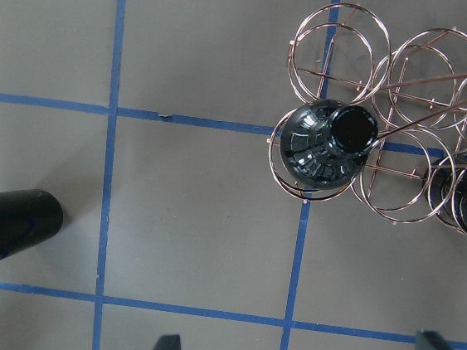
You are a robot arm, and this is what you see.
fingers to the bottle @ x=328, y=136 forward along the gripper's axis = 0.06 m
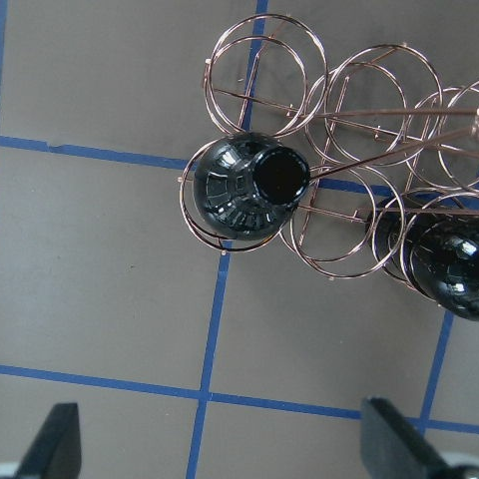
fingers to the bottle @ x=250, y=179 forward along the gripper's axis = 0.05 m
